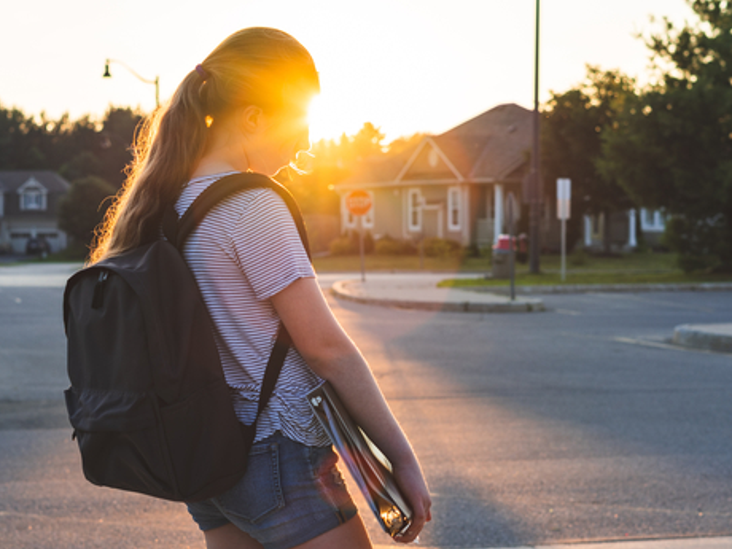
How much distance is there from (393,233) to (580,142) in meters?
17.3

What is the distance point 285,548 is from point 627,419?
7.43 m

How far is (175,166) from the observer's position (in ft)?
7.12

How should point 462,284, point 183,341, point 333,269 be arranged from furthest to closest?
point 333,269
point 462,284
point 183,341

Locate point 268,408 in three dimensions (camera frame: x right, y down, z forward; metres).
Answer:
(-0.19, 0.26, 2.10)

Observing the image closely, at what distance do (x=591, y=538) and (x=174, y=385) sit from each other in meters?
4.05

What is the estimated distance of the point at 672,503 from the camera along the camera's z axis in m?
6.33

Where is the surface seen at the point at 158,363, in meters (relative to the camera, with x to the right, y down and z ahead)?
(-0.38, 0.16, 2.00)

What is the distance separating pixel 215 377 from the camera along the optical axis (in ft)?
6.70

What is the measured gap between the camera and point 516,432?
8.56 m

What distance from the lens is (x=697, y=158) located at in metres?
30.1

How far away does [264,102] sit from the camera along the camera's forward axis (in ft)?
7.28

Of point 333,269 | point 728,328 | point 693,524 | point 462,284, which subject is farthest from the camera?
point 333,269

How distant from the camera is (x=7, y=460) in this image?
7.49m

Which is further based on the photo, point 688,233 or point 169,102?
point 688,233

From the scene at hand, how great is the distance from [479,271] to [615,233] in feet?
58.1

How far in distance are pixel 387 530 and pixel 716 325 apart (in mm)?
15023

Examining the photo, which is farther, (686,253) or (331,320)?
(686,253)

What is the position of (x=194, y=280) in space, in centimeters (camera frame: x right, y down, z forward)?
(-32, 1, 205)

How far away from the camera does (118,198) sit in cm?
261

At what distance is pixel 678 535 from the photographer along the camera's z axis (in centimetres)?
570

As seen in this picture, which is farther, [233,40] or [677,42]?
[677,42]

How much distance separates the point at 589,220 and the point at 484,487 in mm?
49417
